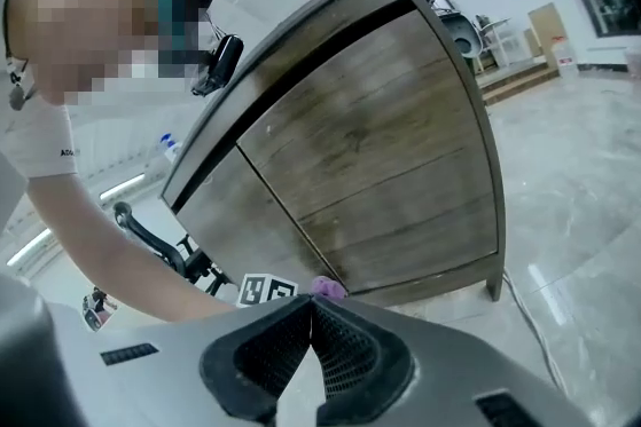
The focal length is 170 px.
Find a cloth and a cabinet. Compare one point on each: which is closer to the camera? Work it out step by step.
Cloth: pixel (327, 287), depth ≈ 37.3 cm
Cabinet: pixel (390, 159), depth ≈ 24.1 cm
Comparison: 24.1 < 37.3
Closer: cabinet
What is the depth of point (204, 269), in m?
1.23
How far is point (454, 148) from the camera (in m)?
0.20
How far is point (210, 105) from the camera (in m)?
0.26
